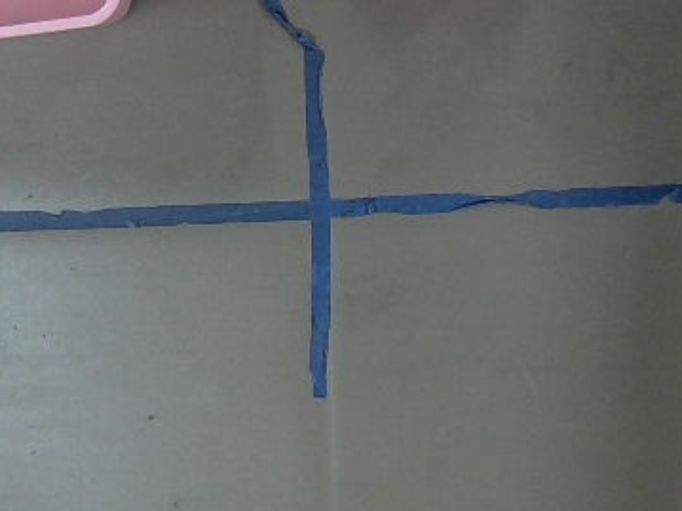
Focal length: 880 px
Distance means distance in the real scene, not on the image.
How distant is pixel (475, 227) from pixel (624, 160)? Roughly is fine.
About 8cm
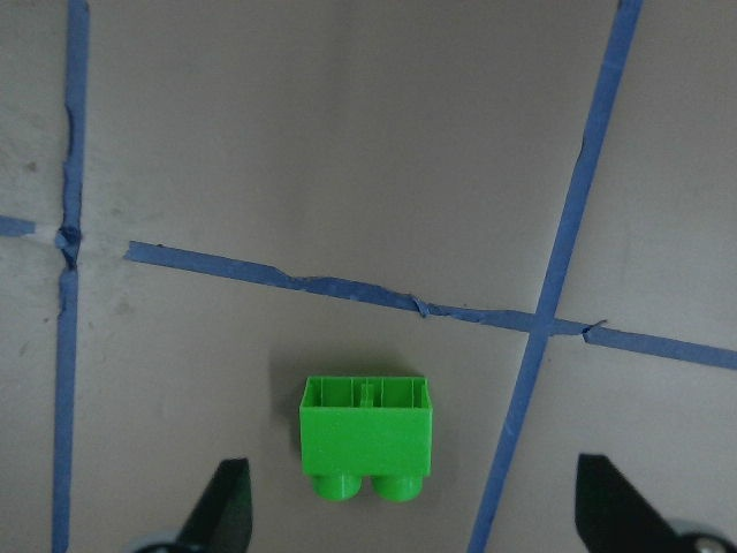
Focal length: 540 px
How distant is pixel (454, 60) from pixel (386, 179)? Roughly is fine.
About 6cm
